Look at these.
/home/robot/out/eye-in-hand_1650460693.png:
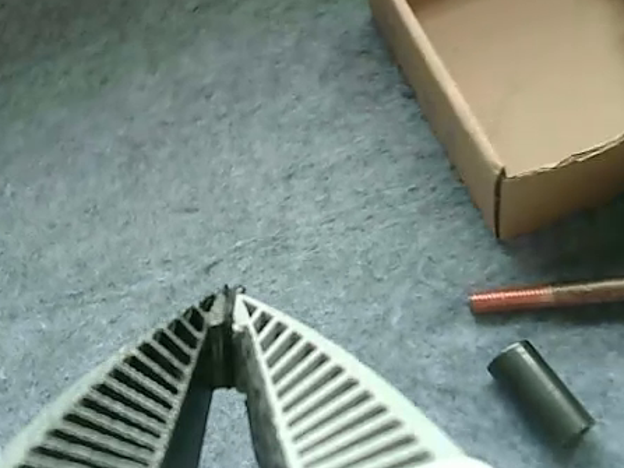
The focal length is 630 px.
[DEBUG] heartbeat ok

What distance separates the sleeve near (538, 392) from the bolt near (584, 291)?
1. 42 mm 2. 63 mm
1
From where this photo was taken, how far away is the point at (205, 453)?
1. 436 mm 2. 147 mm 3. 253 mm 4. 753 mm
3
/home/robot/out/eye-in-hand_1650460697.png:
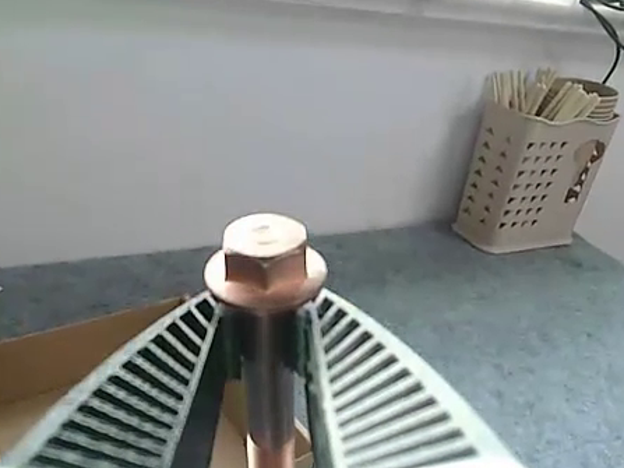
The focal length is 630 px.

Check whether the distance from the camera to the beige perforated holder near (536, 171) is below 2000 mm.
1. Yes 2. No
1
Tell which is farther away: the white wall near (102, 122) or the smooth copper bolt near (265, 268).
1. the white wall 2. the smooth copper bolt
1
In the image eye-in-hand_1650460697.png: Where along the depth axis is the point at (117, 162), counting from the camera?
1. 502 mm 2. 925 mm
1
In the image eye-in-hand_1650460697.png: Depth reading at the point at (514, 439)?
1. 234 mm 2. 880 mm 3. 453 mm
3
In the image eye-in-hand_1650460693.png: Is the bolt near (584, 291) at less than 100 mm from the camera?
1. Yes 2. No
2
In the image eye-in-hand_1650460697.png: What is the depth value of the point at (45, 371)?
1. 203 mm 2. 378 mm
2
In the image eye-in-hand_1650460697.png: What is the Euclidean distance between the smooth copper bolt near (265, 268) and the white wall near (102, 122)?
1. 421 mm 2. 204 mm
1
